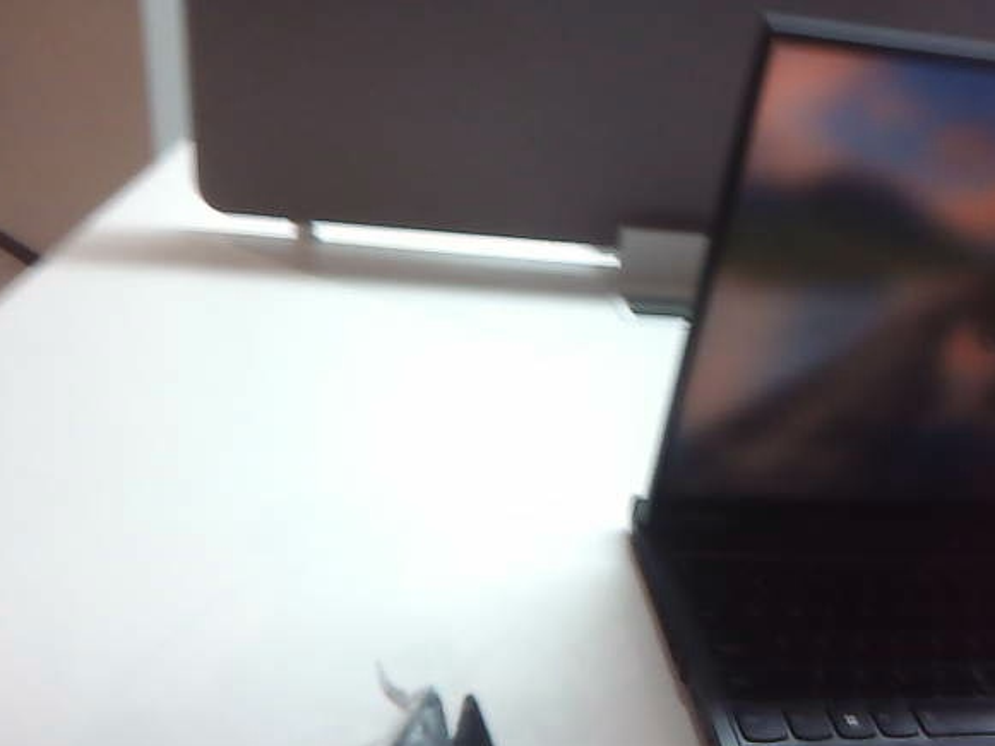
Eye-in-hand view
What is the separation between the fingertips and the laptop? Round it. 0.38 m.
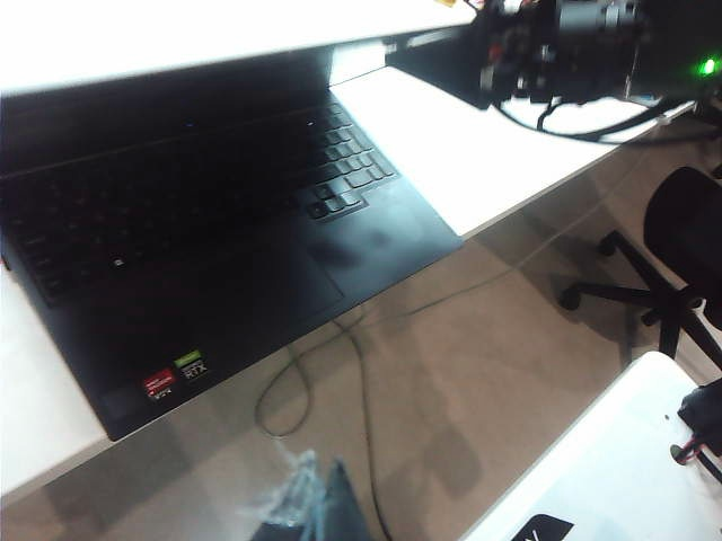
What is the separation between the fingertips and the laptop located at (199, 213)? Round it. 0.36 m.
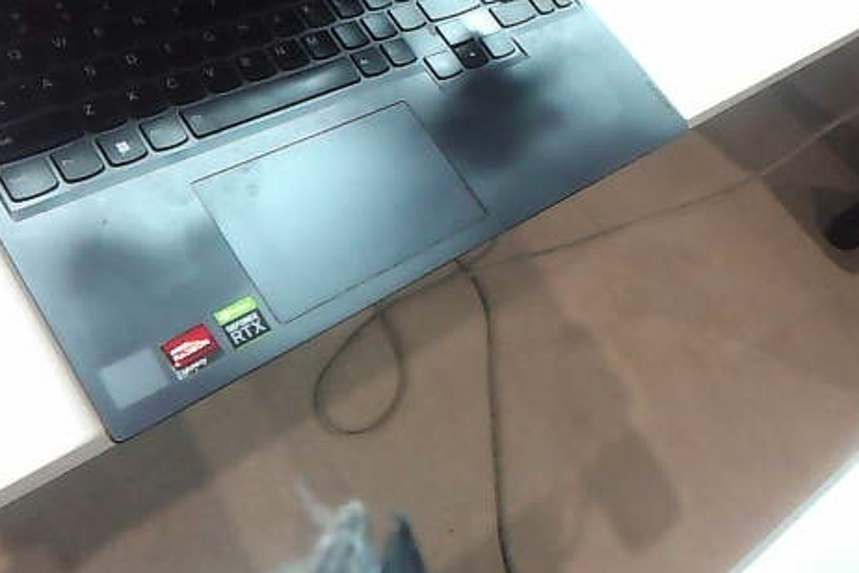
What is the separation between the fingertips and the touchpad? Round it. 0.30 m.
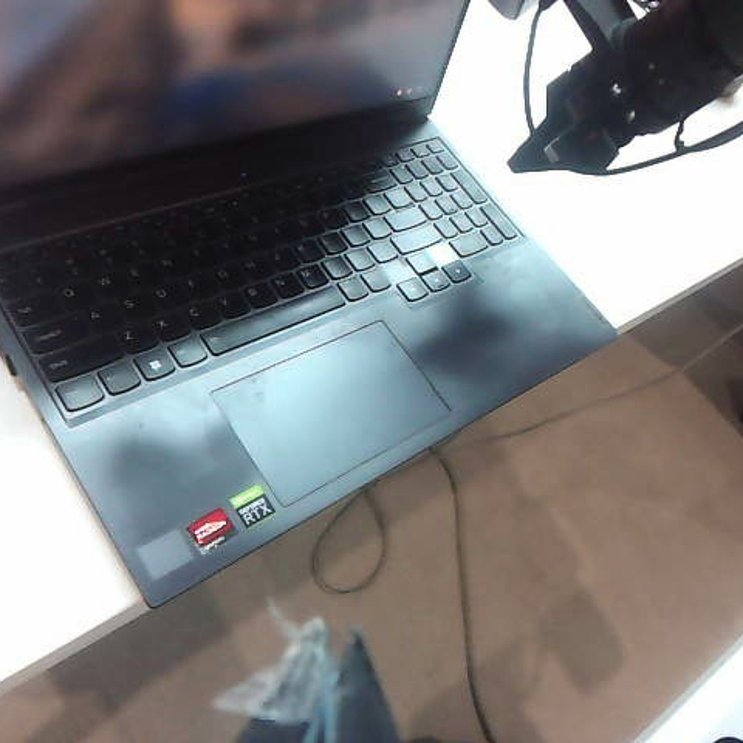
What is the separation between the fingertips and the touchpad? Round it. 0.30 m.
